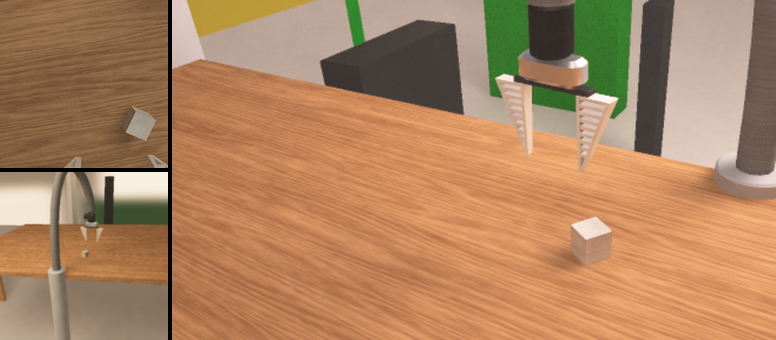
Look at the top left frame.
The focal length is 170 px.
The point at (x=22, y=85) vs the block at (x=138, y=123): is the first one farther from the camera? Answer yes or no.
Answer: Yes
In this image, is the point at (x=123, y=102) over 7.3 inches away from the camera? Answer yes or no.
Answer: Yes
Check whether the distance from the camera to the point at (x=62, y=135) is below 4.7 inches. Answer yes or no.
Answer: No
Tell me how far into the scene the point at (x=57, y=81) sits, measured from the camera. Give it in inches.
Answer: 10.1 inches
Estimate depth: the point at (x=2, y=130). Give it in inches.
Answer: 10.7 inches
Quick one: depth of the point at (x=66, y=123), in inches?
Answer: 10.3 inches
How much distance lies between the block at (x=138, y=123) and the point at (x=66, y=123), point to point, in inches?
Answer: 4.3 inches
